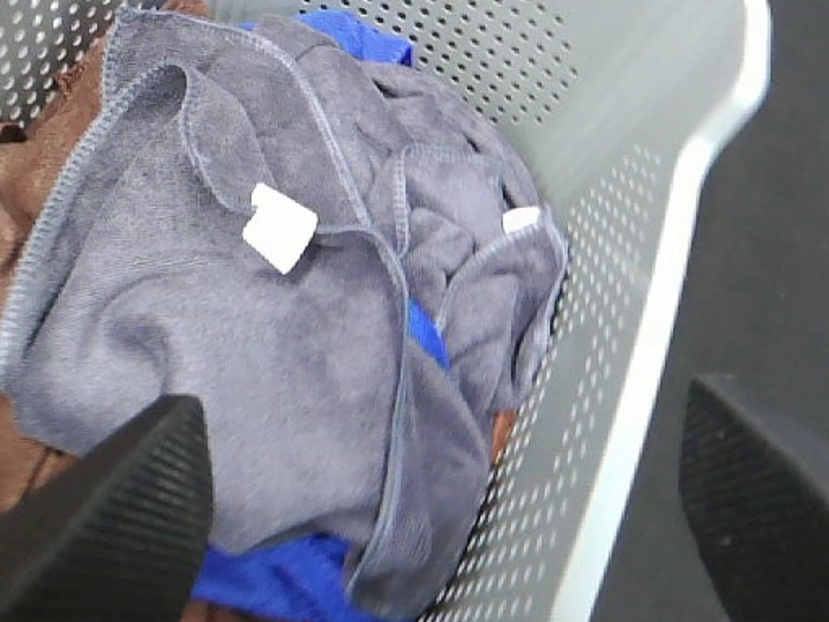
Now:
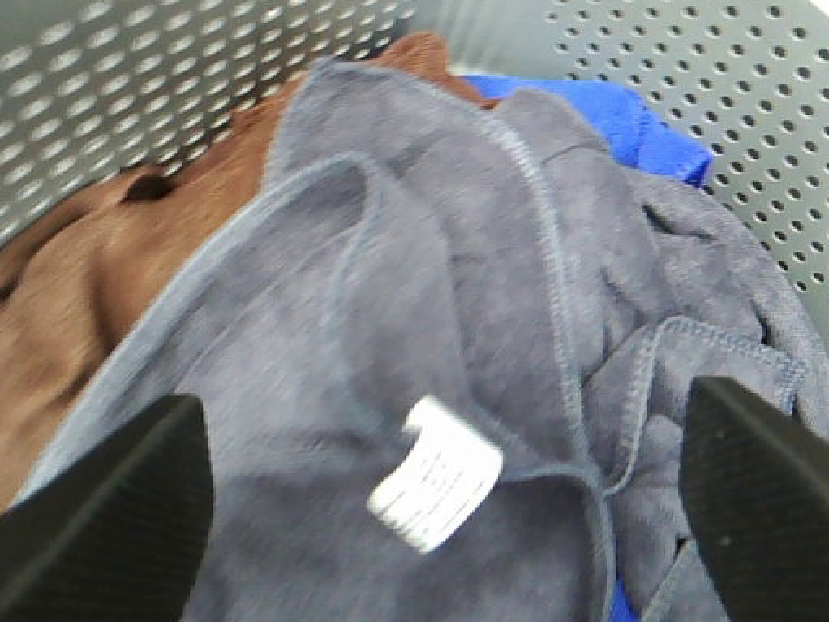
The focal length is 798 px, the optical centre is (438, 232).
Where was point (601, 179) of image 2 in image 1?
[338, 64]
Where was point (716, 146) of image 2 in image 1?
[412, 37]
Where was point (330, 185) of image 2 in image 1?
[152, 91]
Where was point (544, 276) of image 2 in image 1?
[318, 133]
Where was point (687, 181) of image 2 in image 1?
[399, 63]
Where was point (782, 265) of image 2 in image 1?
[478, 109]
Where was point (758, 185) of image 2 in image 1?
[446, 57]
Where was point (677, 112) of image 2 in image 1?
[380, 19]
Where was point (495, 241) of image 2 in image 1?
[278, 117]
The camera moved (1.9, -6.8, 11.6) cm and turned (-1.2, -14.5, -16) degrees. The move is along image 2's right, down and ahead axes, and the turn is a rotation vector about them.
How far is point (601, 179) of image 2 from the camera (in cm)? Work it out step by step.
Same point in image 1: (338, 64)
Lens distortion: small
With the camera's turn undone = (338, 64) rotated by (1.2, 14.5, 16) degrees = (592, 52)
Disparity in y = 52 - 179 = -127 px
Pixels from centre = 52 - 232 = -180 px
Depth = (focal length × move down - pixels from centre × move ahead) / disparity = (798 × (-6.8) - (-180) × 11.6) / (-127) = (-5426.4 - (-2088)) / (-127) = -3338.4 / (-127) = 26.3 cm
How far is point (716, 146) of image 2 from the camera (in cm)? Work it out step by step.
Same point in image 1: (412, 37)
Lens distortion: small
With the camera's turn undone = (412, 37) rotated by (1.2, 14.5, 16) degrees = (675, 42)
Disparity in y = 42 - 146 = -104 px
Pixels from centre = 42 - 232 = -190 px
Depth = (focal length × move down - pixels from centre × move ahead) / disparity = (798 × (-6.8) - (-190) × 11.6) / (-104) = (-5426.4 - (-2204)) / (-104) = -3222.4 / (-104) = 31.0 cm
